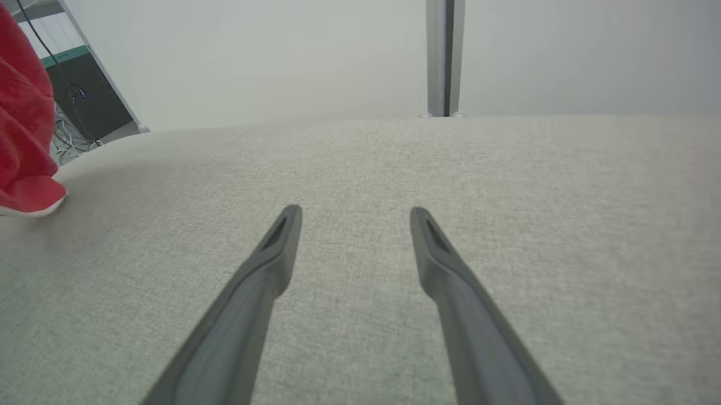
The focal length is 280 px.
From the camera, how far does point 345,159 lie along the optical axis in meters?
0.26

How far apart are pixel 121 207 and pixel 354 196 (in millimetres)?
228

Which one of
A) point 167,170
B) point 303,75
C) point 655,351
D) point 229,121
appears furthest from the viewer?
point 229,121

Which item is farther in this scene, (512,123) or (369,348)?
(512,123)

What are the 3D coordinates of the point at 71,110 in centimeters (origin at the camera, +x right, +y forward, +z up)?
(-140.4, 127.5, 43.4)

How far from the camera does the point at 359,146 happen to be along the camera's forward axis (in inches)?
11.06

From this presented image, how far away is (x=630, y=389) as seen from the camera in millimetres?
96

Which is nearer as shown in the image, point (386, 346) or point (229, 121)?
point (386, 346)

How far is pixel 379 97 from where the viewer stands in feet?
2.02

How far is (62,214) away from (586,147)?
498 millimetres

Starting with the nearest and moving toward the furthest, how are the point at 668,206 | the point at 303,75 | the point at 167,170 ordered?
the point at 668,206 → the point at 167,170 → the point at 303,75

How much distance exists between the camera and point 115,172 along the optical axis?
0.34 m

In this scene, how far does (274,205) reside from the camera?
0.22 metres

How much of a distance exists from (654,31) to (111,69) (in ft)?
4.23

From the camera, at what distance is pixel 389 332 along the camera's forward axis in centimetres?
12.8

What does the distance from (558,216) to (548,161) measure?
67mm

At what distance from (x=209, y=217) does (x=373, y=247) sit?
0.14m

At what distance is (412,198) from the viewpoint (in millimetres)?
199

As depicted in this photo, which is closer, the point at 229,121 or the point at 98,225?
the point at 98,225

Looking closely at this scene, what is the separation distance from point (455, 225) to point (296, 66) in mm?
593

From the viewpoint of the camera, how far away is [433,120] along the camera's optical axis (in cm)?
31.0

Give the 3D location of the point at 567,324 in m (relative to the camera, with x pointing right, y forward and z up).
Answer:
(0.091, 0.118, -0.055)

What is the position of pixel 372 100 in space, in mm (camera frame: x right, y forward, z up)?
(29, 624, 224)
